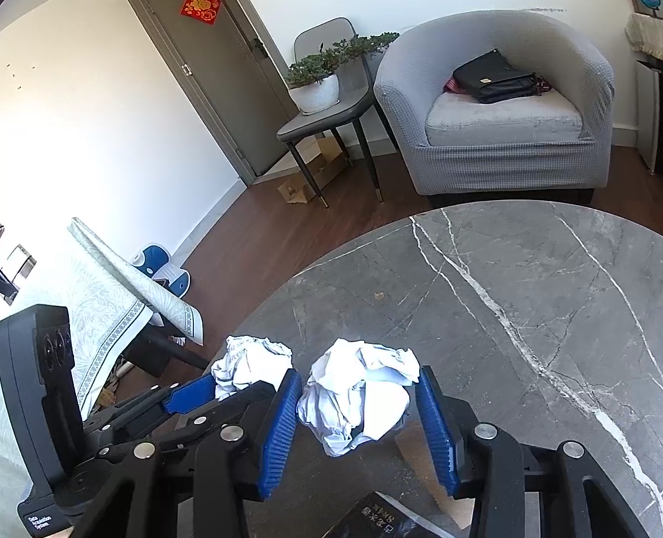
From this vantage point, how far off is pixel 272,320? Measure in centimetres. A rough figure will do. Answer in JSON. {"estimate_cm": 26}
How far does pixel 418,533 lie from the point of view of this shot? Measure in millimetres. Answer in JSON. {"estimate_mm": 89}
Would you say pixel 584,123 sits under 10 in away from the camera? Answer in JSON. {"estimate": false}
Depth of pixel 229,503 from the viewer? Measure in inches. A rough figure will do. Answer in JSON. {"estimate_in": 2}
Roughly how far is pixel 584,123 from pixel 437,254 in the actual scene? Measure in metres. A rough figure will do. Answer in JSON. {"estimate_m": 0.79}
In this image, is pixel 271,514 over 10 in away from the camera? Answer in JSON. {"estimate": false}
